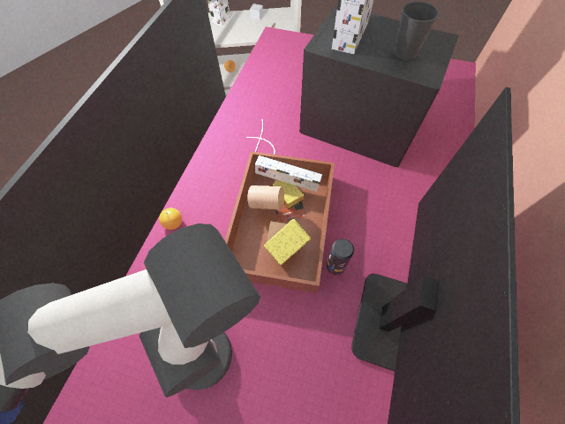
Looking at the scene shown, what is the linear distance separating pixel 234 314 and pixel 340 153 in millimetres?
774

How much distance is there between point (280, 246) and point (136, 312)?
0.43m

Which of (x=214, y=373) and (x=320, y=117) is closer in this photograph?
(x=214, y=373)

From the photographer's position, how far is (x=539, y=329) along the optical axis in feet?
1.81

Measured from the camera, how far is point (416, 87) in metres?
0.76

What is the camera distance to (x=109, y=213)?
3.729ft

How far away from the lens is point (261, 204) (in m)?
0.86

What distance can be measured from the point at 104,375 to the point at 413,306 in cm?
71.7

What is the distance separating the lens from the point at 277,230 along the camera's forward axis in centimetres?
83.4

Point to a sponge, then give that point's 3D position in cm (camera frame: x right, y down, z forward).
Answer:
(290, 193), at (2.5, -5.4, 92.5)

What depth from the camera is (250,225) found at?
914 mm

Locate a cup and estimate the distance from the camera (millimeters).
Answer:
[414, 28], 714 millimeters

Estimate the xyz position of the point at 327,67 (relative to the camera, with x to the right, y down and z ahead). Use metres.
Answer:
(0.121, -0.386, 0.824)

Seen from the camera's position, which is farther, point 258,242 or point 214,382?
point 258,242

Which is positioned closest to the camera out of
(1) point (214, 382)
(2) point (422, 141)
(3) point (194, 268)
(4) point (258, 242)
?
(3) point (194, 268)

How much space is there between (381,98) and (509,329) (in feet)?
2.16

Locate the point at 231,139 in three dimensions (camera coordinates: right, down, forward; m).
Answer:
(-0.178, -0.255, 1.078)

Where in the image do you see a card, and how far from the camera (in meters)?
[290,213], 0.931 meters

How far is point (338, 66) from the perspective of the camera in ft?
2.65

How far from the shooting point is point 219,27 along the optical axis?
169.3 cm

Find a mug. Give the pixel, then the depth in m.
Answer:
(266, 197), 0.847 m
